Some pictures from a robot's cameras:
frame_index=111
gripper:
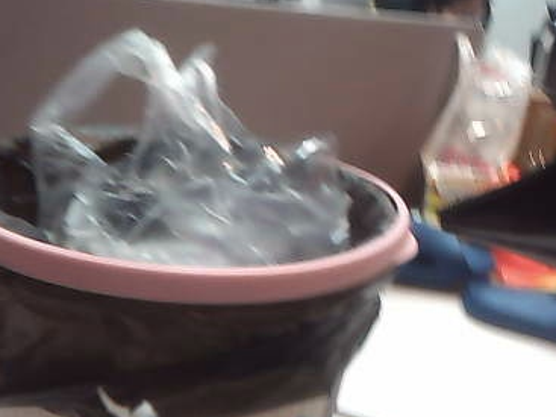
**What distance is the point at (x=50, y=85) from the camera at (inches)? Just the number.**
27.1

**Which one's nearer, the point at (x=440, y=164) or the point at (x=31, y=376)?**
point at (x=31, y=376)

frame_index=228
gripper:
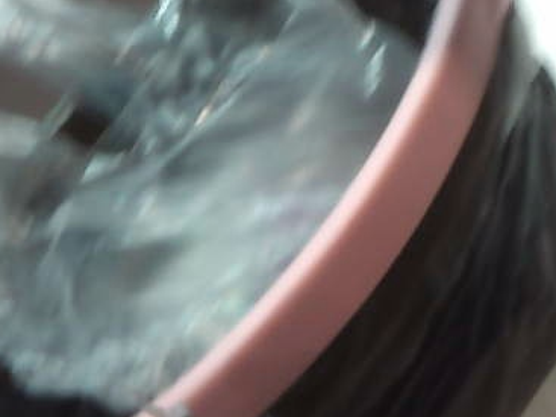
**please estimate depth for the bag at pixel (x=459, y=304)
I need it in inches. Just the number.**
5.6

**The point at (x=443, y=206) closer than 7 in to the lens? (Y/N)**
Y

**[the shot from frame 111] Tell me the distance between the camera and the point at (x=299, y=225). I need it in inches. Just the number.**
13.2

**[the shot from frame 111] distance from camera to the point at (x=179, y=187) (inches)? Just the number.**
12.2

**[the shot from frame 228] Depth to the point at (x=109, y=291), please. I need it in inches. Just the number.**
6.7

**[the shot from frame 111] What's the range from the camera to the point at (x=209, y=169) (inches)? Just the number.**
12.1

